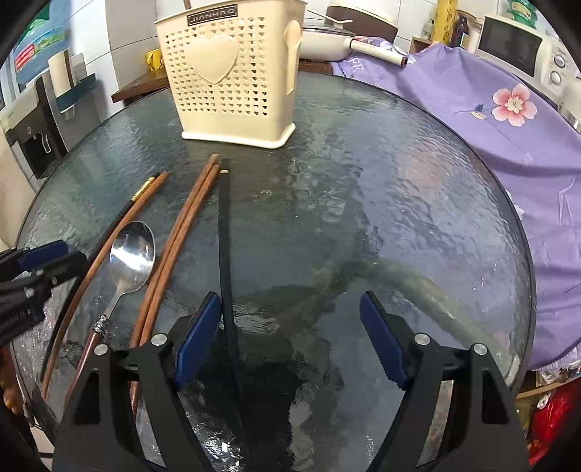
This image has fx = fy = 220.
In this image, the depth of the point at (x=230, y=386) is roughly 9.6 cm.
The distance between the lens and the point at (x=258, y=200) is 17.5 cm.
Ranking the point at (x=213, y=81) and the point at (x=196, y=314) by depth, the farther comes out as the point at (x=213, y=81).
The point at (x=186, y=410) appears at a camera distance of 8.3 cm.
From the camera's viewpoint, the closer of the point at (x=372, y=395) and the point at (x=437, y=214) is the point at (x=372, y=395).
